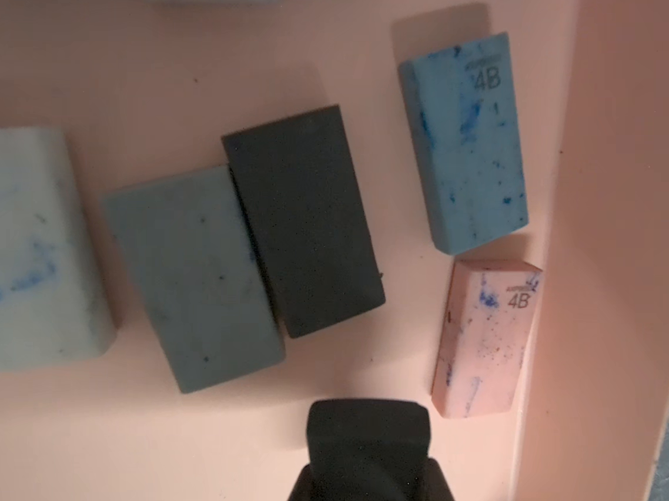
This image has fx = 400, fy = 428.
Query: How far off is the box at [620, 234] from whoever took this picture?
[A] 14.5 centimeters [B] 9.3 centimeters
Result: [B] 9.3 centimeters
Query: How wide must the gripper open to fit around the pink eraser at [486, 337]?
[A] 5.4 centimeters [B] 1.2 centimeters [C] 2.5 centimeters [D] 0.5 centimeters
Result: [C] 2.5 centimeters
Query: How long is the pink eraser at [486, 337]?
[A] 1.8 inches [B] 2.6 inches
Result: [A] 1.8 inches
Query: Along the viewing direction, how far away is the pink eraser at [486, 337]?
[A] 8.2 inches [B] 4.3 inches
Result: [B] 4.3 inches
